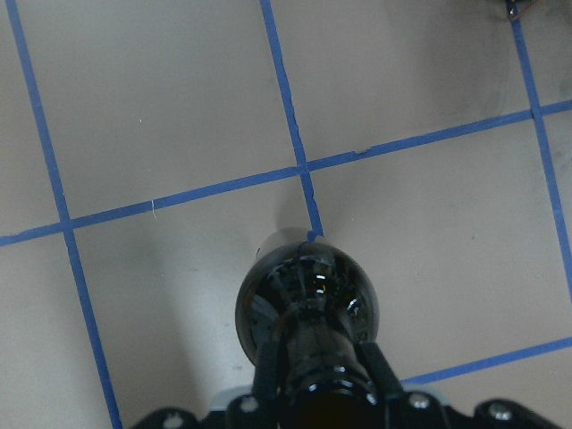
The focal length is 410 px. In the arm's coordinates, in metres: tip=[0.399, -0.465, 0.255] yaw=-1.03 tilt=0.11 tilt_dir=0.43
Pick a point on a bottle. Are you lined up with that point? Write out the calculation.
Bottle: at (308, 305)
Spot straight below the gripper: (319, 367)
Offset right in the image ≈ -0.003 m
Offset up in the image ≈ 0.020 m
Image right, in the arm's axes = (cos(yaw), sin(yaw)) = (cos(-1.03), sin(-1.03)) = (0.515, -0.857)
Image up, in the arm's axes = (-sin(yaw), cos(yaw)) = (0.857, 0.515)
Move = offset right * image right + offset up * image up = -0.003 * (0.515, -0.857) + 0.020 * (0.857, 0.515) = (0.016, 0.013) m
Goal = tip + move = (0.399, -0.465) + (0.016, 0.013) = (0.415, -0.452) m
Distance to move = sqrt(0.016^2 + 0.013^2) = 0.021 m
Lined up (within 0.02 m)? 0.021 >= 0.02, so no
